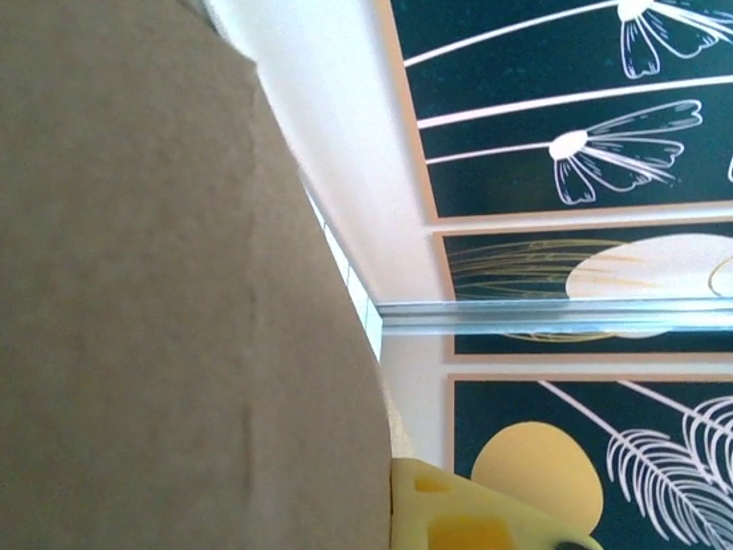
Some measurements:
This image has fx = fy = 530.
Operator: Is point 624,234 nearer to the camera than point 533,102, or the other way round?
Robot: Point 533,102
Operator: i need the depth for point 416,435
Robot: 80.4 cm
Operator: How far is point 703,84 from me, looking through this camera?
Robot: 41.8 cm
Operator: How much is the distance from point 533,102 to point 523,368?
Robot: 47.9 cm
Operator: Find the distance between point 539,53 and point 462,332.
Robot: 52.1 cm
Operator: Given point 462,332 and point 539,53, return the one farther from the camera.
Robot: Point 462,332
